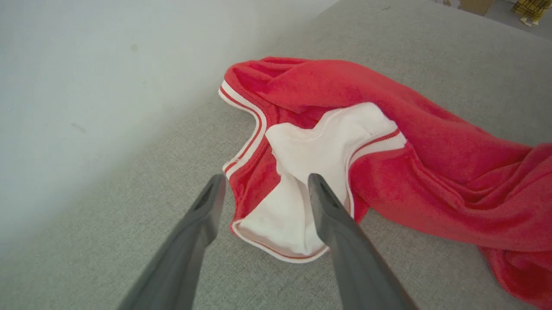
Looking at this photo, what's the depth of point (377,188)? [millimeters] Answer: Approximately 146 mm.
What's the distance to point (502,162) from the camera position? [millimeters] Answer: About 133 mm.
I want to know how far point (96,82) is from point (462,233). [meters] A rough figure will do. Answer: The distance is about 0.39 m.
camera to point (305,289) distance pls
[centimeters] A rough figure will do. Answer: Point (305,289) sits about 14 cm away.
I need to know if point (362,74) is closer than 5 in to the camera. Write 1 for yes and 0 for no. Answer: 0
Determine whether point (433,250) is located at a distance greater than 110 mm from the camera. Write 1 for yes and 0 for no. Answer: 1
